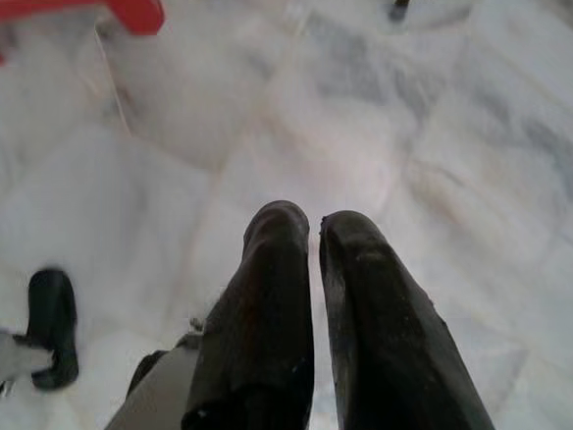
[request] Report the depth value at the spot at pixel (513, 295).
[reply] 672 mm.
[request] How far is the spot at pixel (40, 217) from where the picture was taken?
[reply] 647 mm.
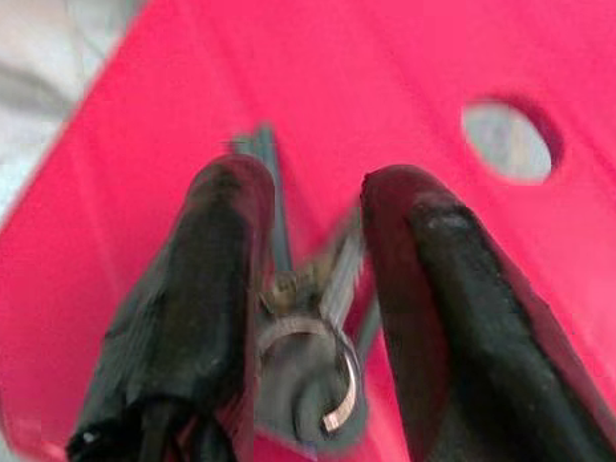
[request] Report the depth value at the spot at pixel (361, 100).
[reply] 164 mm.
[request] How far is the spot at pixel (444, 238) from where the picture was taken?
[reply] 68 mm.
